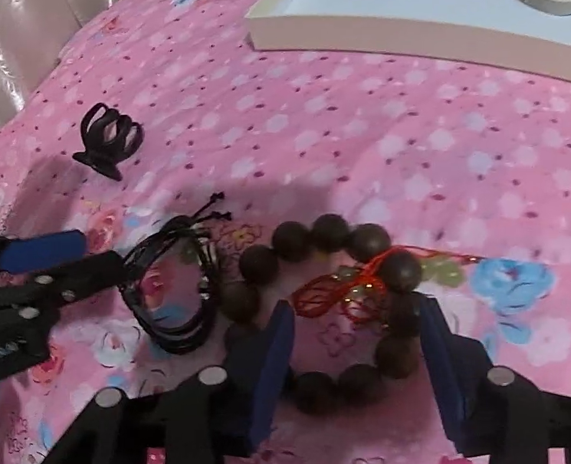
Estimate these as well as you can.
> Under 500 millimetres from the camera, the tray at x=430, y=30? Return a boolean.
True
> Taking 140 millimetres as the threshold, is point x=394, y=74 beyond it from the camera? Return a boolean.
True
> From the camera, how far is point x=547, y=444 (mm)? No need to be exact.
Roughly 45 millimetres
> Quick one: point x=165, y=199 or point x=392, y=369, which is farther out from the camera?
Point x=165, y=199
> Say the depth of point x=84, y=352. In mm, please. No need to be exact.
Roughly 188 millimetres
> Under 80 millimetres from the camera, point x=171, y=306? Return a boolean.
False
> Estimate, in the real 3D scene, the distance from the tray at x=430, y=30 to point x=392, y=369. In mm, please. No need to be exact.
Roughly 216 millimetres
